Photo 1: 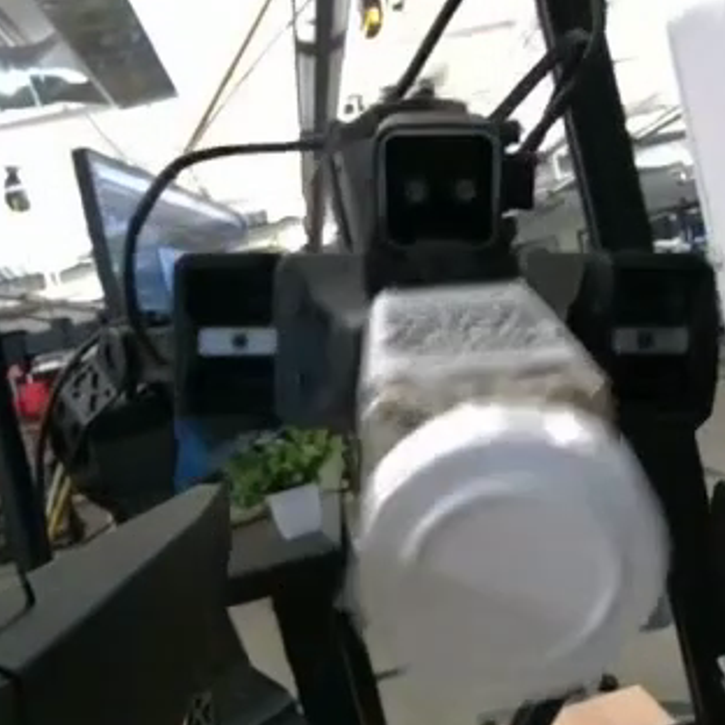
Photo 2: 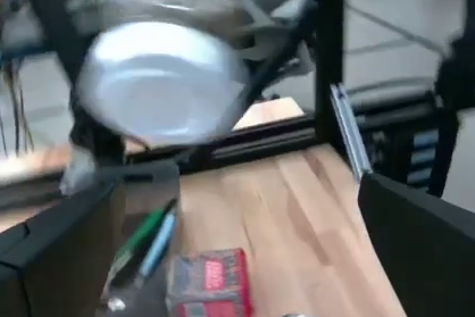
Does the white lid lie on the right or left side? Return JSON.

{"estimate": "left"}

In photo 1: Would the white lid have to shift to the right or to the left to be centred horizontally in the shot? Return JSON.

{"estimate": "left"}

